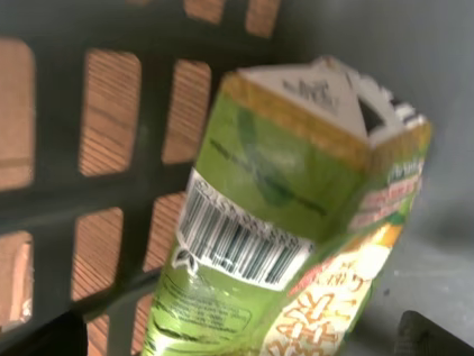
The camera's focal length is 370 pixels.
To aim at the green packet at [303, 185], where should the TCP go, across and up or down? (Unit: m)
0.015 m to the right, 0.043 m up
